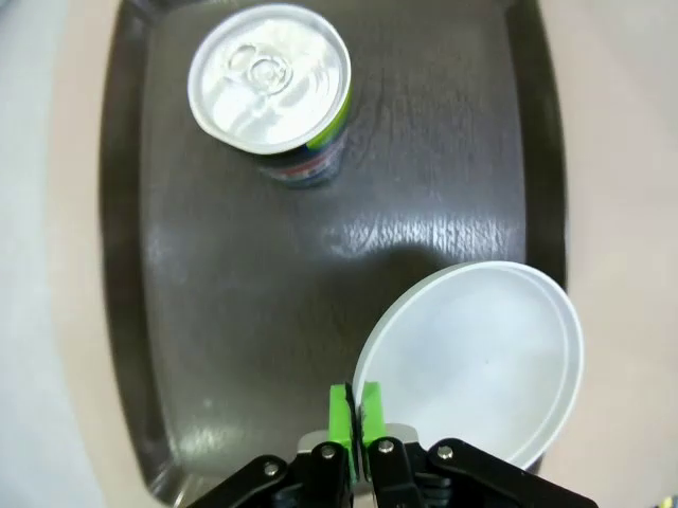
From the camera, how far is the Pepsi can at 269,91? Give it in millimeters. 116 mm, roughly.
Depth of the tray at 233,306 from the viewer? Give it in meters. It's roughly 0.232 m from the lens.
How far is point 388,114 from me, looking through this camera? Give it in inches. Depth: 8.5 in.
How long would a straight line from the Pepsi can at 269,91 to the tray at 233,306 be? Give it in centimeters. Best guess: 14.9 cm.
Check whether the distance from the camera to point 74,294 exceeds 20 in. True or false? False
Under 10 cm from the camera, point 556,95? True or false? False
